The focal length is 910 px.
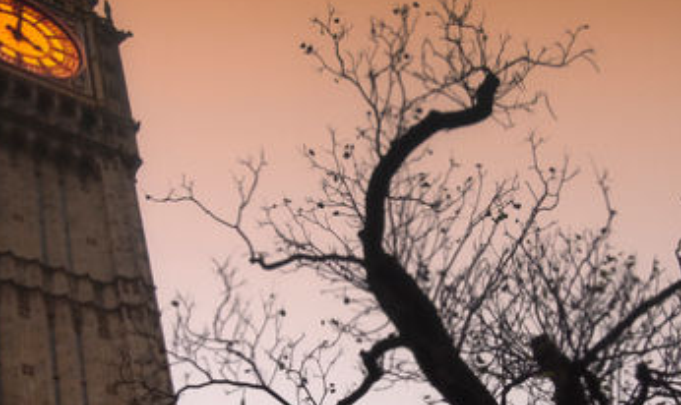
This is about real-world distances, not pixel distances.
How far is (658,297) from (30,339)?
2802 centimetres

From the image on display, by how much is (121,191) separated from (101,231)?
8.11ft

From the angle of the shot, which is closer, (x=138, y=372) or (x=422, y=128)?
(x=422, y=128)

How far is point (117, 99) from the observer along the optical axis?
44.9 meters

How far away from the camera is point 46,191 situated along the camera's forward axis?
126 feet

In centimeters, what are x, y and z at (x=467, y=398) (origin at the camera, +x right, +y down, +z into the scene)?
(94, 144, 665)

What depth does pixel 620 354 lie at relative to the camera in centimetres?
785

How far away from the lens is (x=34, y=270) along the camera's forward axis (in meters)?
34.0

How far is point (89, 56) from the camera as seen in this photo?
45017 mm

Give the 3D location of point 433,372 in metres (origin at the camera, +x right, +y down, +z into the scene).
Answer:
(0.72, 1.30, 6.93)

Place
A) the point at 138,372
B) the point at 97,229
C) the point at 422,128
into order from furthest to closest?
the point at 97,229, the point at 138,372, the point at 422,128

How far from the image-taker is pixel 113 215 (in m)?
38.5

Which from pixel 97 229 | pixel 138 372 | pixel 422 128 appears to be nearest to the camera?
pixel 422 128

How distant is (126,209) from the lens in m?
39.3

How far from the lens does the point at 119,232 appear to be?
124 feet

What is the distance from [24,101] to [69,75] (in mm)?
3400

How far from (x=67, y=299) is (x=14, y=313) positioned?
7.20ft

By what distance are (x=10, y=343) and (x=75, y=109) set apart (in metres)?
13.7

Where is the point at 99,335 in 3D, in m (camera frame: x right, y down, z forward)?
(-8.56, 4.76, 33.38)

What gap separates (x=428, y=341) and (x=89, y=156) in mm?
35408

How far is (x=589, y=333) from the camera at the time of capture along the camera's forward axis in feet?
26.4

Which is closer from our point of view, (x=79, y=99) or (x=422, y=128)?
(x=422, y=128)

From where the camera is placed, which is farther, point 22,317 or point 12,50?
point 12,50
